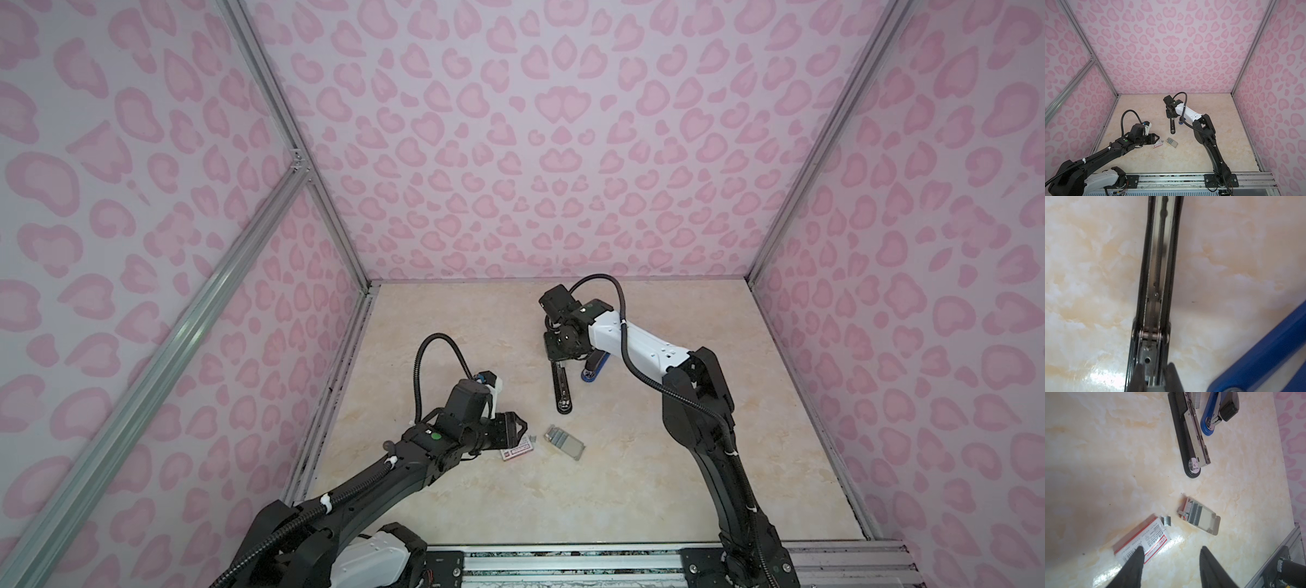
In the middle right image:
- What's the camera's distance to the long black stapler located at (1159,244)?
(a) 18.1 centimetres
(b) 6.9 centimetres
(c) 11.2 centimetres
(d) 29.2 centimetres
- c
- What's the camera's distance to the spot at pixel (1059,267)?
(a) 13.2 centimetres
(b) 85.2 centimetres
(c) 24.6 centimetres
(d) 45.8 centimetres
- a
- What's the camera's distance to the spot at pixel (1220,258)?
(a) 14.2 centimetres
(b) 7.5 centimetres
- a
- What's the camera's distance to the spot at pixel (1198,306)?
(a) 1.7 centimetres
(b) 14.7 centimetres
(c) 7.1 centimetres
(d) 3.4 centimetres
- b
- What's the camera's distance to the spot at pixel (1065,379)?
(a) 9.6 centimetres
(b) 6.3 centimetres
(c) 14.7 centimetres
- c
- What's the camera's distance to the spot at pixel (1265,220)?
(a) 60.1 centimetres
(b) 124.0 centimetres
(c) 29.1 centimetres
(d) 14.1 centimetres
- d
